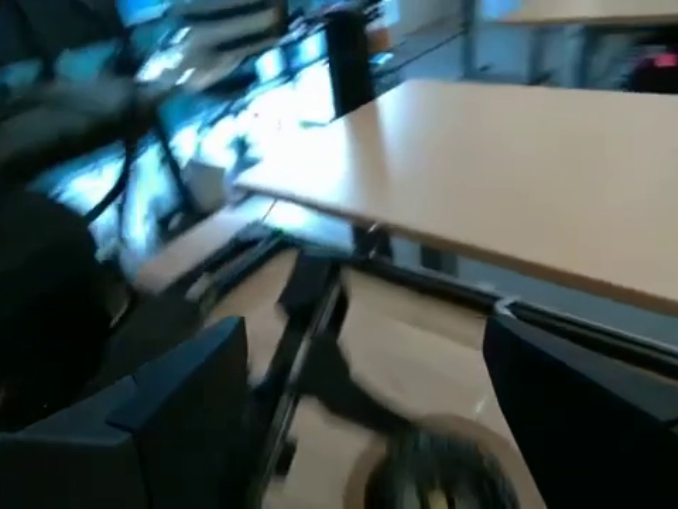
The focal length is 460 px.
**In terms of distance to the camera, which is greater: the spot at pixel (448, 472) or the spot at pixel (431, 159)?**
the spot at pixel (431, 159)

**Which is farther out, the spot at pixel (610, 123) or the spot at pixel (479, 361)?**
the spot at pixel (610, 123)

**need distance the spot at pixel (406, 385) to the spot at pixel (656, 250)**
39.2cm

**Could you estimate how far the spot at pixel (194, 180) is from the camera?**
249.8cm

**Which is nearer to the camera, would you say: the spot at pixel (406, 385) or the spot at pixel (656, 250)?**
the spot at pixel (406, 385)

**dist the spot at pixel (431, 159) to the spot at pixel (448, 472)?**
78.2cm

